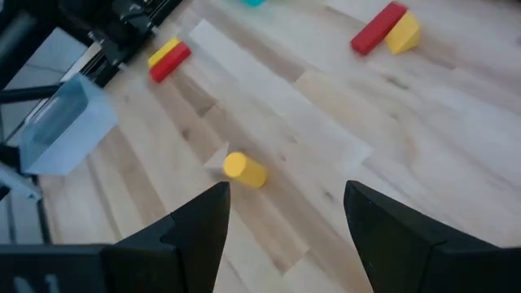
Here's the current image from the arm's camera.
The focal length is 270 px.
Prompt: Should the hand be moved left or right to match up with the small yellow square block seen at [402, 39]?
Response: right

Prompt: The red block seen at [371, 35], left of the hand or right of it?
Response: right

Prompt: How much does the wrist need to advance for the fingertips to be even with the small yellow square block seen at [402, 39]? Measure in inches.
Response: ~9.9 in

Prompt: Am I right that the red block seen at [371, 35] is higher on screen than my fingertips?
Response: yes

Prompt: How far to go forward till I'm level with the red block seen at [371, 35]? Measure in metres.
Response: ~0.273 m

